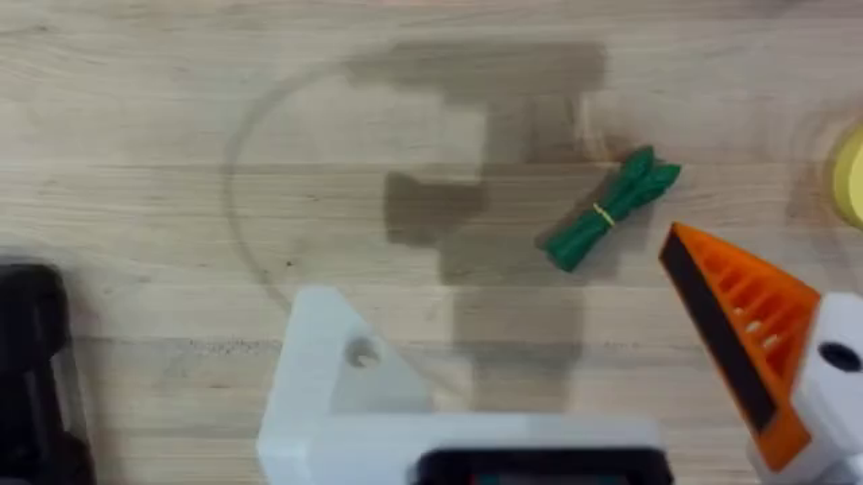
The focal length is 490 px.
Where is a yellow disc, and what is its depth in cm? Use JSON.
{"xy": [850, 150], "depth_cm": 33.8}
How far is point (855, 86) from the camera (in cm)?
33.8
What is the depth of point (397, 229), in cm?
36.7
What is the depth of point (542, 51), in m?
0.347
